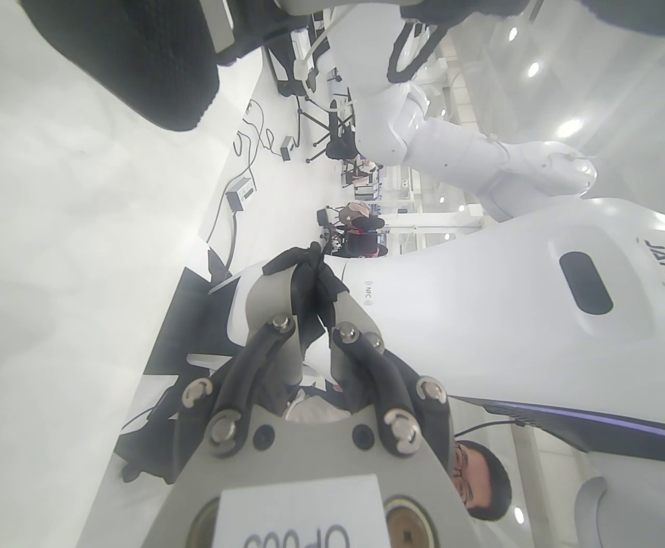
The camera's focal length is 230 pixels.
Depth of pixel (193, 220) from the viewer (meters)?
About 0.344 m.
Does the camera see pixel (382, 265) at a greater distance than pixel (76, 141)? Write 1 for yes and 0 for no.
1
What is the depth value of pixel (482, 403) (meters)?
About 0.287 m.
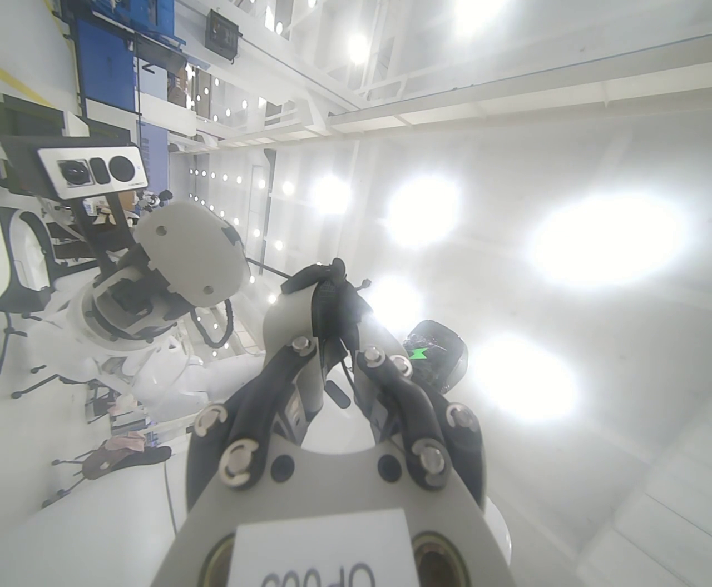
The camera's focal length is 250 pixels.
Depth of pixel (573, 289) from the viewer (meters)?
About 2.717 m.
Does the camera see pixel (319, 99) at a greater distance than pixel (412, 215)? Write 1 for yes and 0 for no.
1
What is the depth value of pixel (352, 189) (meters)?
About 5.010 m.
